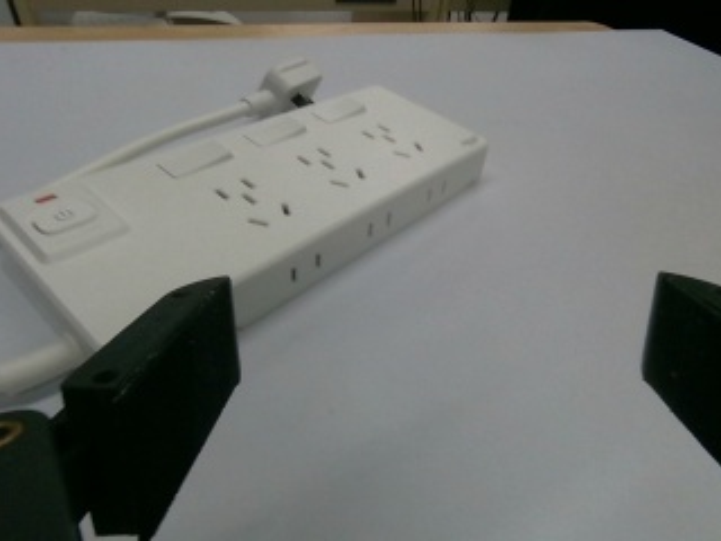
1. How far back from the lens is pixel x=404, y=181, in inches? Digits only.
8.9
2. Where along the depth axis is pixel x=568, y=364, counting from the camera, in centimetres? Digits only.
18.8
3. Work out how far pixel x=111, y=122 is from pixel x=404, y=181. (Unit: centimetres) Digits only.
17.3
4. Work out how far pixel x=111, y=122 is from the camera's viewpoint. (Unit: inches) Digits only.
11.0
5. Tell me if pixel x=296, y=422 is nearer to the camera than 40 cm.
Yes.
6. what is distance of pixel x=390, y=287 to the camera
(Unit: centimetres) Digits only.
20.9
